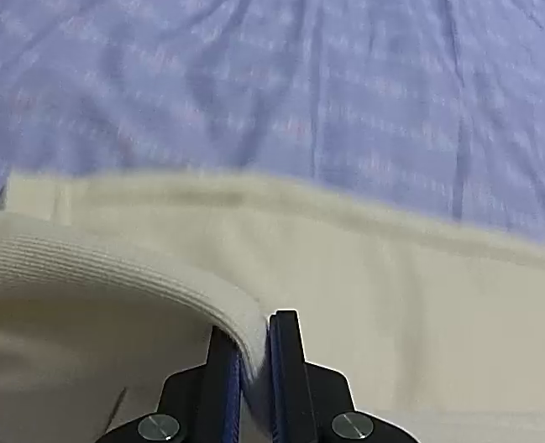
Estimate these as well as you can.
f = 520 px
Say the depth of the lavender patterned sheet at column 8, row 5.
42.6 centimetres
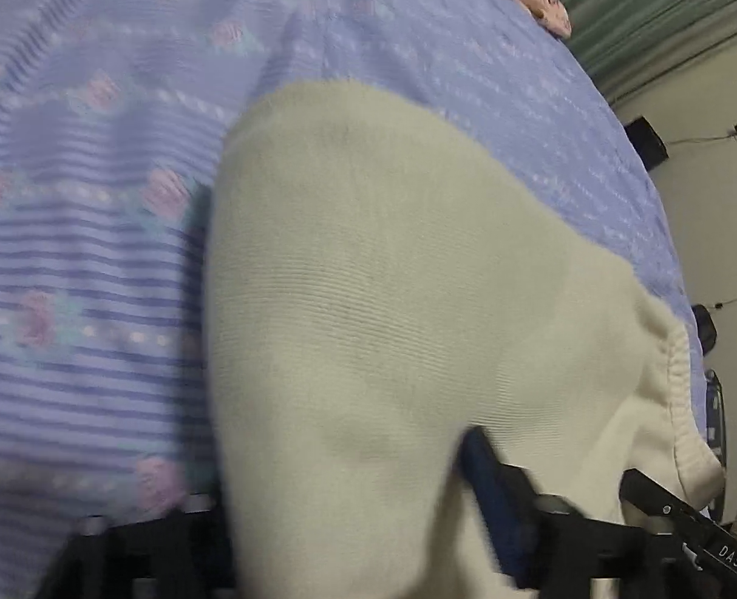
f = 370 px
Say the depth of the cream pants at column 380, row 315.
8.7 centimetres
